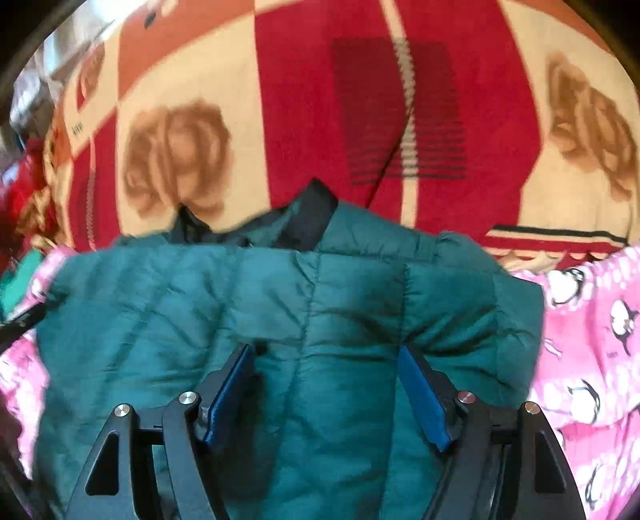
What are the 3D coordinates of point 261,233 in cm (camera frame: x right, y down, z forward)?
(-5.0, -4.1, 19.8)

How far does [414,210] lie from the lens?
186 mm

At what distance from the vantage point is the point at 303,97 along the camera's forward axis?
0.547ft

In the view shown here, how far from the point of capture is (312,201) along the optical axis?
0.179 meters

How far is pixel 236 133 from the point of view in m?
0.192

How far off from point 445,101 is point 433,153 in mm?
53

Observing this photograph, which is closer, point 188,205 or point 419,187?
point 419,187

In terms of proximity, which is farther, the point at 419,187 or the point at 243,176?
the point at 243,176

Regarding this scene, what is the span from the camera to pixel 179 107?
0.609 feet

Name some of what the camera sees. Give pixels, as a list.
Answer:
- pink quilt (591, 340)
- jacket (199, 303)

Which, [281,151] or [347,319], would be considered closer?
[347,319]

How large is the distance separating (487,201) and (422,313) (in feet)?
0.421

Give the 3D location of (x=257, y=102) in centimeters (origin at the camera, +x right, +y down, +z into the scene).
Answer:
(-6.0, -16.5, 17.5)

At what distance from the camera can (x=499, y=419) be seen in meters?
0.061

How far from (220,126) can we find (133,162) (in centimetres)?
15.5

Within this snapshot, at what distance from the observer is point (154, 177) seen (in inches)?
8.94

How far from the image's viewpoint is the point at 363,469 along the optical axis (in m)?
0.086

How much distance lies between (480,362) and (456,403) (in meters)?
0.054
